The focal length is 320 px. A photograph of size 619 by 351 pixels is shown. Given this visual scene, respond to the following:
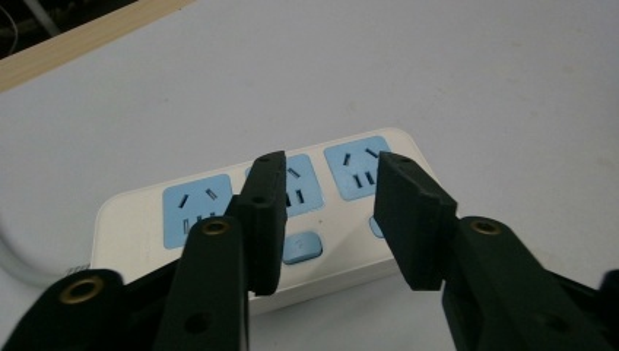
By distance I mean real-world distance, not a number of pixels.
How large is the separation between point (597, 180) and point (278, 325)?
19.7 centimetres

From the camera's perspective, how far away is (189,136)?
21.9cm

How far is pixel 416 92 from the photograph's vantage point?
0.754ft

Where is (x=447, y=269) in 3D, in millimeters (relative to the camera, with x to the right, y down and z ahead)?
(35, 24, 79)

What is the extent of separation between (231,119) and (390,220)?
0.524 feet

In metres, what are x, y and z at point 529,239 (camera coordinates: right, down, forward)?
(0.115, 0.033, 0.164)

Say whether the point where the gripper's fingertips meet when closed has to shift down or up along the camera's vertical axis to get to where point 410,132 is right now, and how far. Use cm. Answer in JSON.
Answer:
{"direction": "up", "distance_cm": 3.6}

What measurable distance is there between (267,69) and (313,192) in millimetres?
141

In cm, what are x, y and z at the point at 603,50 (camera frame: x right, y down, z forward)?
(23.2, -9.9, 24.9)

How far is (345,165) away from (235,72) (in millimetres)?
144

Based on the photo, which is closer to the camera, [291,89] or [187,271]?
[187,271]

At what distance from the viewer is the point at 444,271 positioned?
81 mm

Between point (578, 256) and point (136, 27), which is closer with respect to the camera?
point (578, 256)

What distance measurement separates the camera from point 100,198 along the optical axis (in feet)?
0.636

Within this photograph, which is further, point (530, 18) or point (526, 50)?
point (530, 18)

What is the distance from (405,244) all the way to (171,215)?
0.368ft

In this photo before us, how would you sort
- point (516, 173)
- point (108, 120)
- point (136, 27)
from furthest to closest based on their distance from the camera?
1. point (136, 27)
2. point (108, 120)
3. point (516, 173)

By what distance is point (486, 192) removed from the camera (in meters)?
0.181

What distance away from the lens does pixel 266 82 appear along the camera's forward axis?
9.66 inches

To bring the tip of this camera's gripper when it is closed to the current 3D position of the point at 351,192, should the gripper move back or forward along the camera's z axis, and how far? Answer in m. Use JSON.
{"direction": "forward", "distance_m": 0.041}

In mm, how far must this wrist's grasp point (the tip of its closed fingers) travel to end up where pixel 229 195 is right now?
65

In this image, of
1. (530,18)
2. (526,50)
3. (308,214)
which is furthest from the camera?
(530,18)

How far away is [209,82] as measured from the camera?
0.819 feet

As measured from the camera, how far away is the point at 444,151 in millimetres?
199

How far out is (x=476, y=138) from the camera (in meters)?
0.204

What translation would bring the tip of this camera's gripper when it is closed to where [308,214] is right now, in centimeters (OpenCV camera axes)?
(-1.0, 1.0, 3.5)

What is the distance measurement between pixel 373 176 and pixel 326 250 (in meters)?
0.046
